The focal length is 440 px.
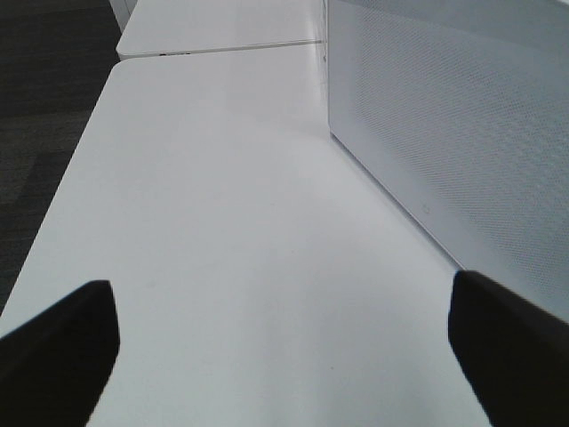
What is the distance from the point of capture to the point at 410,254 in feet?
1.388

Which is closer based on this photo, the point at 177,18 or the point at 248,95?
the point at 248,95

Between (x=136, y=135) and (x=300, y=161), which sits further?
(x=136, y=135)

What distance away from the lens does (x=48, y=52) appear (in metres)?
2.193

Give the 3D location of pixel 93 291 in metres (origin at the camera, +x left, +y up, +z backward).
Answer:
(0.046, -0.024, -0.107)

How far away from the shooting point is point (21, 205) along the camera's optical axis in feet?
4.946

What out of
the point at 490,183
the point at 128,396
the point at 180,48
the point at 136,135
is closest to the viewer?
the point at 490,183

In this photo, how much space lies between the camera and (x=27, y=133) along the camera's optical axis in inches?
69.65

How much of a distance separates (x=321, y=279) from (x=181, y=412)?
6.33 inches

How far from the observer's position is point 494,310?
99 millimetres

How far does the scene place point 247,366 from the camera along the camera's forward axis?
14.36 inches

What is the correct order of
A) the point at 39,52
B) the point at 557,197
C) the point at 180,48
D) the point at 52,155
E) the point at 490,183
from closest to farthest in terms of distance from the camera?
the point at 557,197 → the point at 490,183 → the point at 180,48 → the point at 52,155 → the point at 39,52

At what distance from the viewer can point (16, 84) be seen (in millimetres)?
2023

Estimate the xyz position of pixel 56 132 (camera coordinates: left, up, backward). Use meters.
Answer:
(0.896, 0.243, -1.752)

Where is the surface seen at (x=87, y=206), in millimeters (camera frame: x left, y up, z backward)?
(223, -14, -505)

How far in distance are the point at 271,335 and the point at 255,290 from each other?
47 millimetres

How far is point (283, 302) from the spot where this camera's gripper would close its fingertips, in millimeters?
288

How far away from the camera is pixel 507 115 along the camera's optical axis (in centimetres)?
28.2

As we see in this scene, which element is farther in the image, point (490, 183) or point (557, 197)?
point (490, 183)

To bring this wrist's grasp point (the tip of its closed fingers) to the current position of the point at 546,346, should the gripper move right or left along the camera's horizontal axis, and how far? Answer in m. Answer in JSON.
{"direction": "right", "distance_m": 0.049}

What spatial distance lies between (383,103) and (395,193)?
10.1 cm

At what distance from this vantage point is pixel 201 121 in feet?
1.945

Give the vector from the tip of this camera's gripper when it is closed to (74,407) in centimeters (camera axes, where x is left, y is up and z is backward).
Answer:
(4.6, -1.5, 2.3)

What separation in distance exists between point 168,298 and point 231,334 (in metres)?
0.074

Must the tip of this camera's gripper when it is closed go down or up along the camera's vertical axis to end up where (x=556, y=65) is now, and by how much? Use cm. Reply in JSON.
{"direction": "up", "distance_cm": 10.1}

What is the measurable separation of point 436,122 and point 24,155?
68.20 inches

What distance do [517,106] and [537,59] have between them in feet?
0.107
